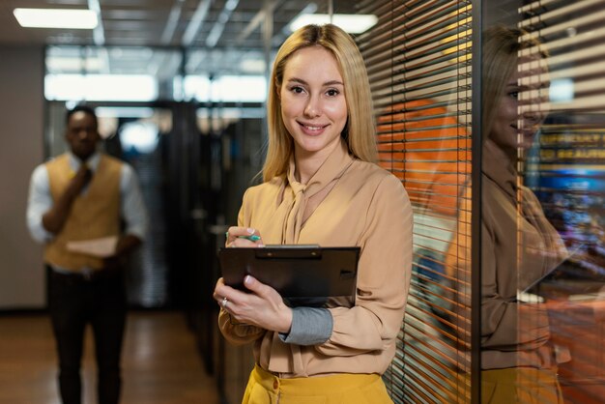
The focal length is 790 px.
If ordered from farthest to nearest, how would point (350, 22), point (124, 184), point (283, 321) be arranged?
point (124, 184) → point (350, 22) → point (283, 321)

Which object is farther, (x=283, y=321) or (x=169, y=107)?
(x=169, y=107)

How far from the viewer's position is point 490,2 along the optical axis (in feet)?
4.64

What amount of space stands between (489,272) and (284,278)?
0.37 meters

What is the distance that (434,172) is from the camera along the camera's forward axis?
68.7 inches

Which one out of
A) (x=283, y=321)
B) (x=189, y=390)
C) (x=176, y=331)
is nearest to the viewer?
(x=283, y=321)

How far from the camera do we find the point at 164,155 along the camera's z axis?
28.3 feet

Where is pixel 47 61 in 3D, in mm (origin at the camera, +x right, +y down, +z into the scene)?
(-2686, -1483, 8344)

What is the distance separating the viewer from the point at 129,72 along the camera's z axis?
8.48 meters

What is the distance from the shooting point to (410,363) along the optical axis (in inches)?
75.6

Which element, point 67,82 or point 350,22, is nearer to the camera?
point 350,22

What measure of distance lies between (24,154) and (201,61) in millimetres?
3155

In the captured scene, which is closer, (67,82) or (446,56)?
(446,56)

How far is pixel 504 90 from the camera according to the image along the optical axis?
4.53 ft

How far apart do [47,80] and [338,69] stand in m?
7.40

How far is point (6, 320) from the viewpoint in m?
8.15

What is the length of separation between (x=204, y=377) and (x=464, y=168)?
4.57 meters

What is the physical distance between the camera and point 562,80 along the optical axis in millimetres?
1177

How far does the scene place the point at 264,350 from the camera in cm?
159

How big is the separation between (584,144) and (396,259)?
0.47 meters

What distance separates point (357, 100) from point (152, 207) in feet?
23.7

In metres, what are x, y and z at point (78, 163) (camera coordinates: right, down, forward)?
(-1.22, -0.21, 4.31)

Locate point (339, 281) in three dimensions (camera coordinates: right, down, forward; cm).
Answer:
(7, 14, 141)
